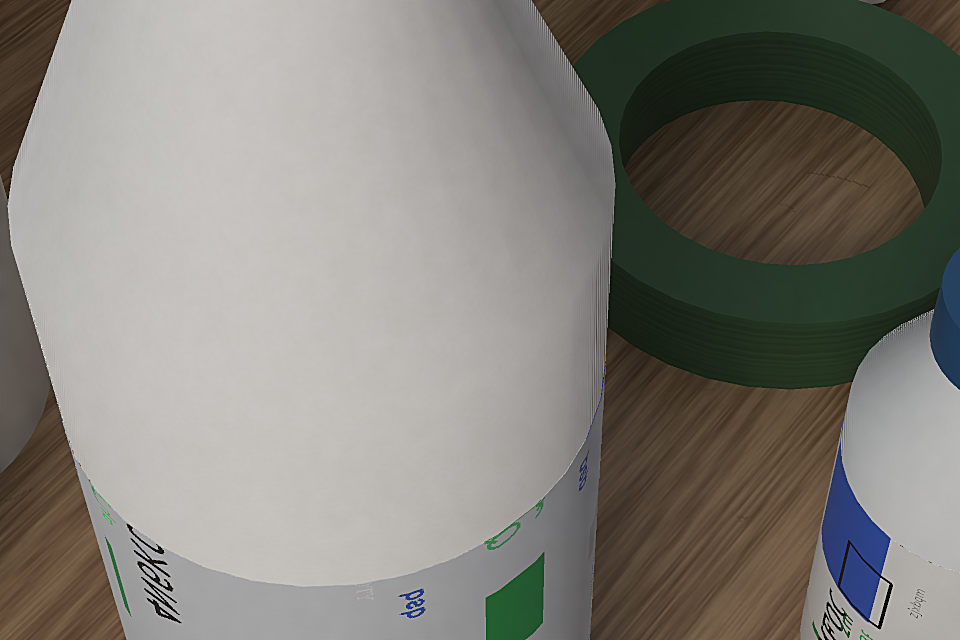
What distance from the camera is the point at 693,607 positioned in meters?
0.430

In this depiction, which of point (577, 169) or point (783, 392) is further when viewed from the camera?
point (783, 392)

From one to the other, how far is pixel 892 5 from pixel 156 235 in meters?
0.360

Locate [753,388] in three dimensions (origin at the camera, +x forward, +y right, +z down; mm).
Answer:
(466, 63, 16)

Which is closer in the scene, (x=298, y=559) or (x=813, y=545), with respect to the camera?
(x=298, y=559)

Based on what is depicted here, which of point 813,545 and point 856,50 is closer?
point 813,545

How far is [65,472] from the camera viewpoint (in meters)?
0.454

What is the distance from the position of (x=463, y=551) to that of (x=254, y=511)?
3.0cm

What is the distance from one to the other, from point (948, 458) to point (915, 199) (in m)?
0.168

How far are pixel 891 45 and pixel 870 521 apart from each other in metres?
0.176

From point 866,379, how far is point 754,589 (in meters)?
0.084

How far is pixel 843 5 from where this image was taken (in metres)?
0.510

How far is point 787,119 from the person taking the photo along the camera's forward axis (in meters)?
0.519

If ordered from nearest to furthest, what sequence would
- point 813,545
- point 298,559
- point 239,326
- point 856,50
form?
point 239,326 → point 298,559 → point 813,545 → point 856,50

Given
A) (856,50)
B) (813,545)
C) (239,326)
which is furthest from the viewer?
(856,50)

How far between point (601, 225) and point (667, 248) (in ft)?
0.705

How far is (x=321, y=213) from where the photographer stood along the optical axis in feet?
0.722

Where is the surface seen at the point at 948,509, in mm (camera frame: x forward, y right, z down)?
(347, 80, 32)

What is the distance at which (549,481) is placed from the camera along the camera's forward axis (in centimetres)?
26.7

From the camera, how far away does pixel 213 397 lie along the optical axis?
232 mm

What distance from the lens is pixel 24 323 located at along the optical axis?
445 millimetres

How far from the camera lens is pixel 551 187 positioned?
0.778 ft

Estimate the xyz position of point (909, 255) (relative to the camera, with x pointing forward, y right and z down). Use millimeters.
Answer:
(459, 97, -15)
